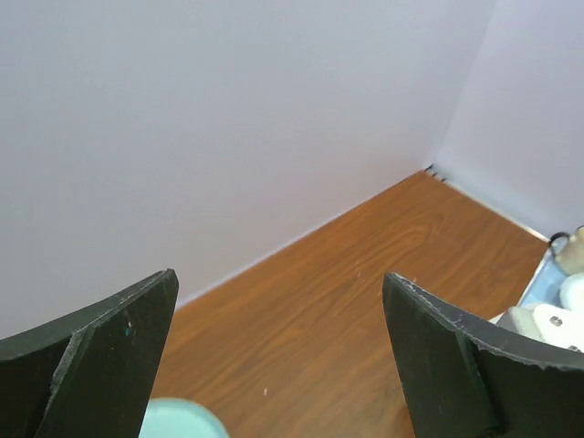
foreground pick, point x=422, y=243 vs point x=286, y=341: point x=286, y=341
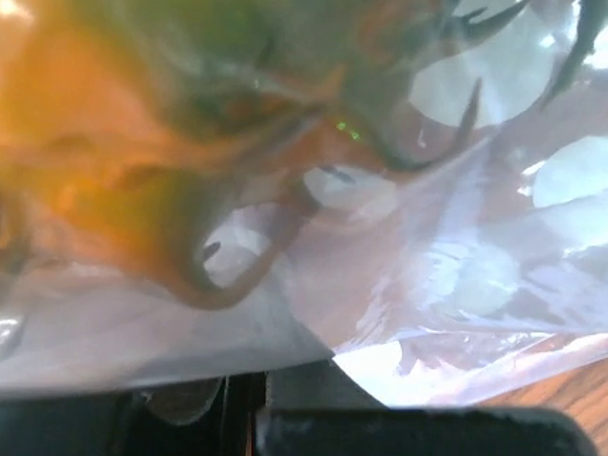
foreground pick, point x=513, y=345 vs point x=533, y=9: point x=533, y=9
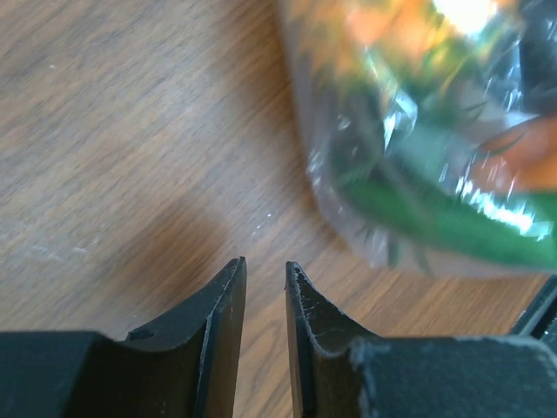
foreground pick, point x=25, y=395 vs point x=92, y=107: point x=25, y=395
